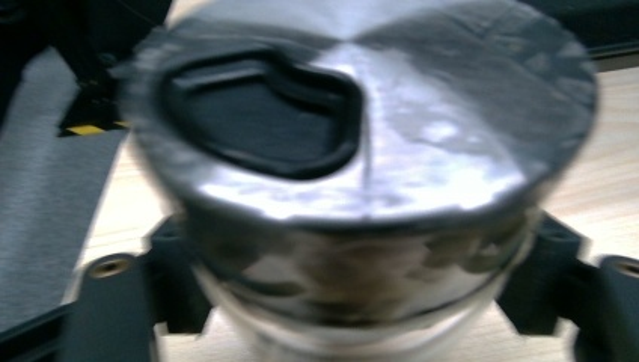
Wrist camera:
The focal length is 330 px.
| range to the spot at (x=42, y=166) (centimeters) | 105.5 |
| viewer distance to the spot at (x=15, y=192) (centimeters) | 98.1 |
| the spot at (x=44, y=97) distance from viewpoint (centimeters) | 128.6 |
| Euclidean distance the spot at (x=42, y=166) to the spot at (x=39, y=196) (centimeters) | 13.6 |
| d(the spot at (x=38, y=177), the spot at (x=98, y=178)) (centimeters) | 18.4 |
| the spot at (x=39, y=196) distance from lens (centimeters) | 97.6 |
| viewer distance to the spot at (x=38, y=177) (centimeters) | 102.6 |
